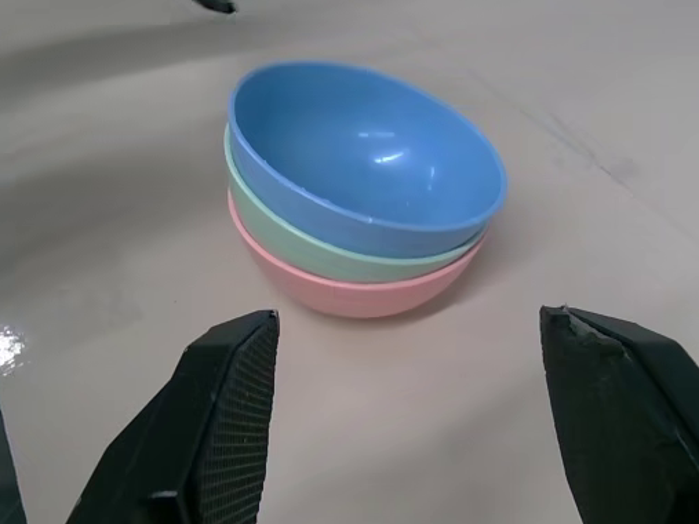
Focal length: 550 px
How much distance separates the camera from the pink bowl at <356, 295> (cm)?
The pink bowl at <356, 295> has a depth from the camera of 25.5 centimeters.

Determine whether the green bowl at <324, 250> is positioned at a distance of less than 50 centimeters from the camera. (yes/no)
yes

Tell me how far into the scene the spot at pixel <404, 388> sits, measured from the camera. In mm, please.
The distance from the camera to the spot at pixel <404, 388> is 272 millimeters.

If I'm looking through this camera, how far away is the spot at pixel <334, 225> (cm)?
In camera coordinates, the spot at pixel <334, 225> has a depth of 23.2 centimeters.

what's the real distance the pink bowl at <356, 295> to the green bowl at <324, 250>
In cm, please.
The vector from the pink bowl at <356, 295> to the green bowl at <324, 250> has a length of 2.9 centimeters.

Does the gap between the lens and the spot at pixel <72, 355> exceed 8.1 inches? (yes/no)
yes

